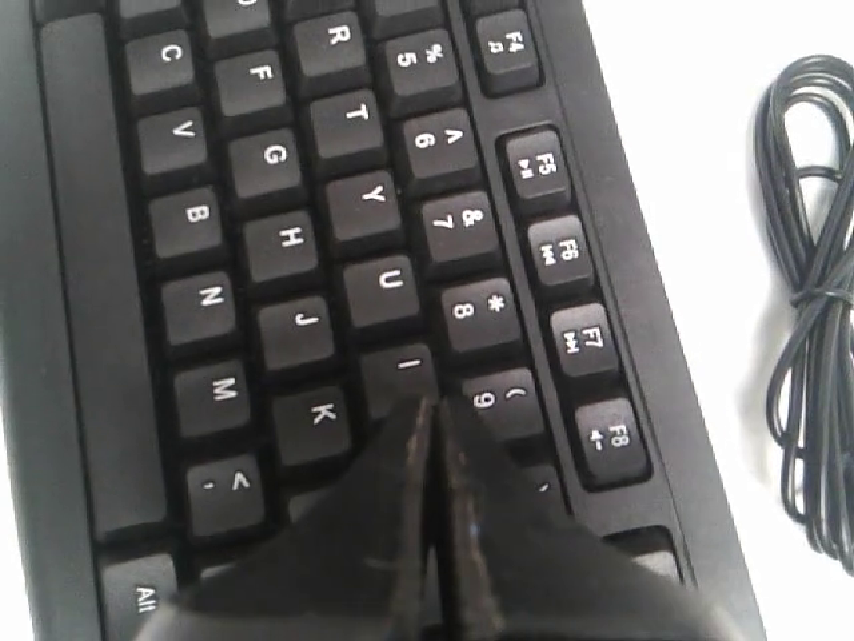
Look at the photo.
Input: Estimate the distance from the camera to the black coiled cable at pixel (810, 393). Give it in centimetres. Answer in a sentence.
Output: The black coiled cable at pixel (810, 393) is at a depth of 14.1 cm.
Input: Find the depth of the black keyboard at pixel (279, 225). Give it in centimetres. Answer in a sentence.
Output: From the viewpoint of this photo, the black keyboard at pixel (279, 225) is 13.9 cm away.
